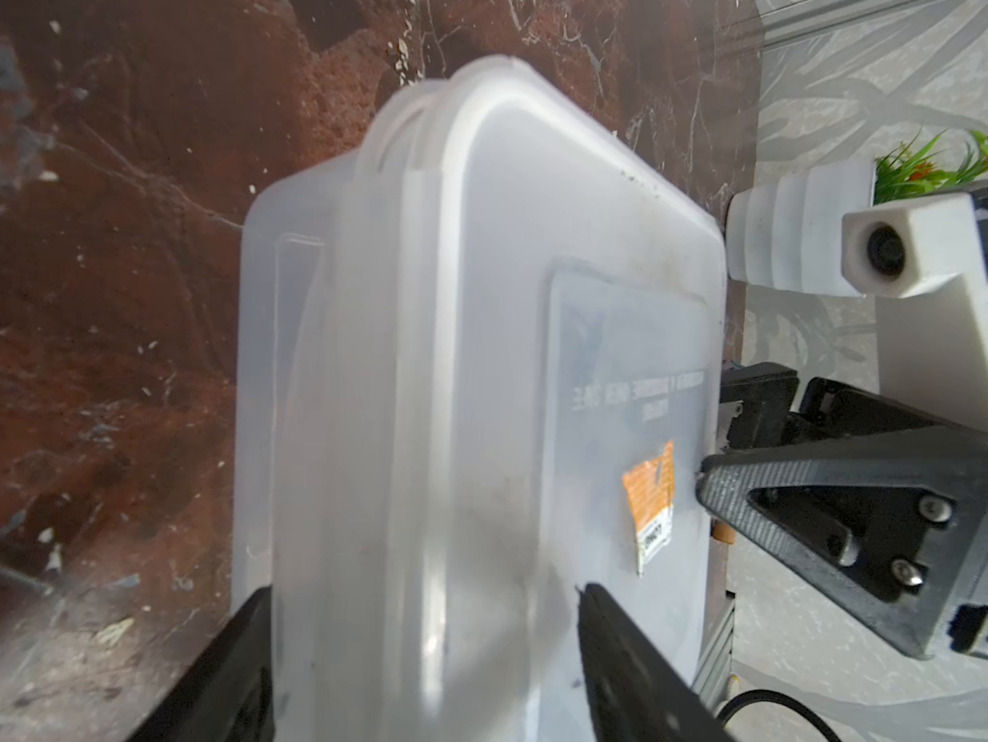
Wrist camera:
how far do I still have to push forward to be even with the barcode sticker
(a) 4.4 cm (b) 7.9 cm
a
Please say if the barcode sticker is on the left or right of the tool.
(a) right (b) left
a
